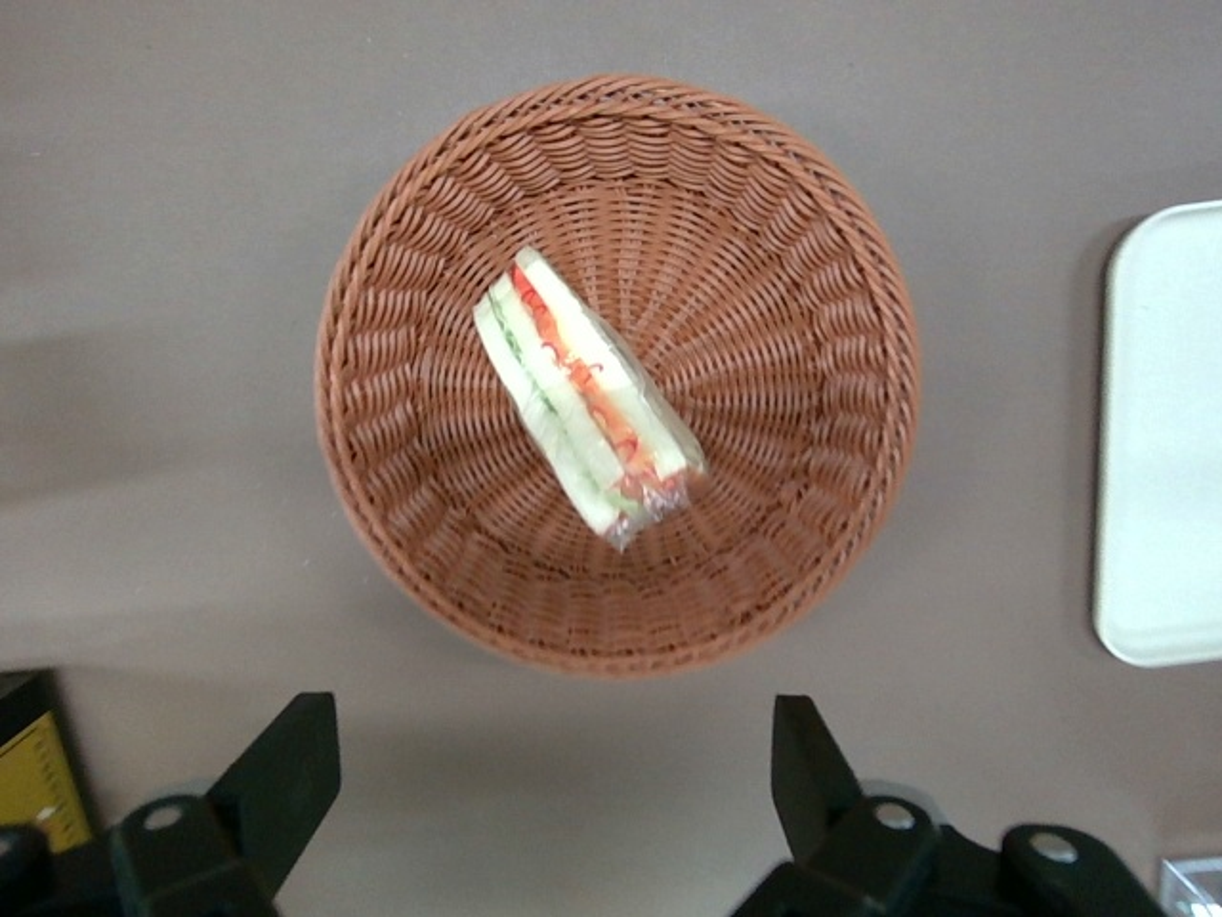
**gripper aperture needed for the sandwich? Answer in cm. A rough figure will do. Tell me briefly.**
5 cm

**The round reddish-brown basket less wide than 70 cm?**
Yes

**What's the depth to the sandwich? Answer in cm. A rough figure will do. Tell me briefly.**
Looks like 31 cm.

